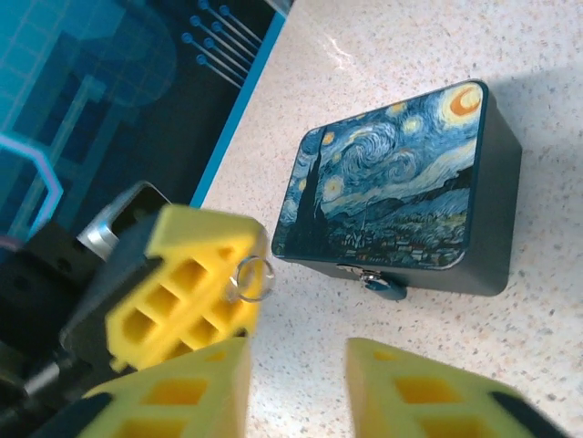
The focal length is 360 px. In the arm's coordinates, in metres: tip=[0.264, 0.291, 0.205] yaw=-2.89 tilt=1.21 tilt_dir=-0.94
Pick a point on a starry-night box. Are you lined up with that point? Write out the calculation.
Starry-night box: at (399, 200)
Spot straight below the gripper: (531, 412)
Offset right in the picture ≈ -0.016 m
Offset up in the picture ≈ 0.123 m
Picture right, in the arm's axes = (cos(yaw), sin(yaw)) = (cos(-2.89), sin(-2.89)) = (-0.969, -0.249)
Picture up, in the arm's axes = (-sin(yaw), cos(yaw)) = (0.249, -0.969)
Move = offset right × picture right + offset up × picture up = -0.016 × (-0.969, -0.249) + 0.123 × (0.249, -0.969) = (0.046, -0.115) m
New position = tip + move = (0.264, 0.291) + (0.046, -0.115) = (0.310, 0.176) m
Distance to move = √(0.046² + (-0.115)²) = 0.124 m
Lined up (within 0.02 m)? 0.124 ≥ 0.02, so no
